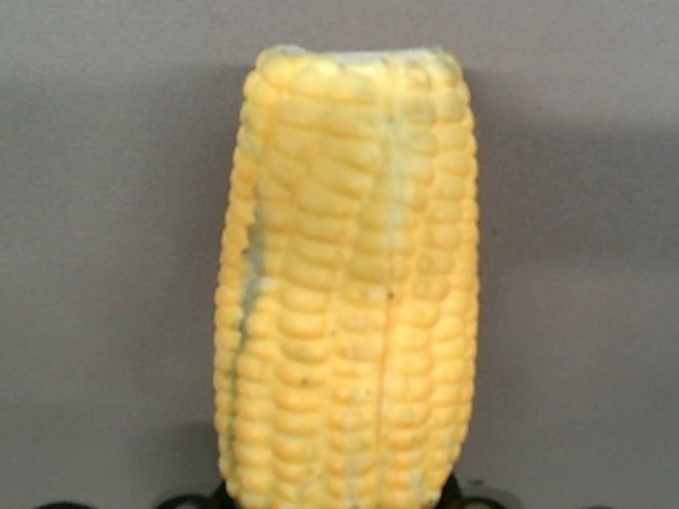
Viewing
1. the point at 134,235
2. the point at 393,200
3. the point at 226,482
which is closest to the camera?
the point at 393,200

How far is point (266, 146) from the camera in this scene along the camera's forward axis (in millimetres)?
109

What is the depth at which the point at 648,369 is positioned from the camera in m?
0.152

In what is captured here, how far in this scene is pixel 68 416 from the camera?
6.38 inches

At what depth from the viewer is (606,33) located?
5.13 inches

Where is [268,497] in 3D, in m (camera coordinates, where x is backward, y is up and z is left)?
(-0.120, -0.042, 0.012)

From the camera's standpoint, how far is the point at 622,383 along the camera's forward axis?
6.04 inches

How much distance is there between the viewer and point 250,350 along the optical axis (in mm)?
114

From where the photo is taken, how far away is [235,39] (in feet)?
0.441

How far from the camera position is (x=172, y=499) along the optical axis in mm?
123

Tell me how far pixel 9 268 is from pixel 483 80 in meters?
0.109

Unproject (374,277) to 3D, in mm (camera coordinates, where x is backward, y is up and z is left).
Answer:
(-110, -4, -6)

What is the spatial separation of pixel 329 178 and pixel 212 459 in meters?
0.087

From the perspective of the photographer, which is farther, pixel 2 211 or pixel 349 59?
pixel 2 211

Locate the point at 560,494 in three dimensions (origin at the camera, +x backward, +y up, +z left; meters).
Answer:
(-0.163, -0.059, -0.054)

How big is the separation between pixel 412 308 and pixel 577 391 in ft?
0.213

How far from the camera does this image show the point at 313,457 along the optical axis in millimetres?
117

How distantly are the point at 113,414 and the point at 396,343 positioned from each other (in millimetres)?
81

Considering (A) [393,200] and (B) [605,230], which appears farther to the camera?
(B) [605,230]

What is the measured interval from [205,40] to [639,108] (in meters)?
0.090

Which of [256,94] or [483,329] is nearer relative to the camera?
[256,94]

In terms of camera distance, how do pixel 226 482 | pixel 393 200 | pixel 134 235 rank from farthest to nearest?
pixel 134 235 > pixel 226 482 > pixel 393 200

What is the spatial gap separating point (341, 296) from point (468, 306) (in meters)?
0.024
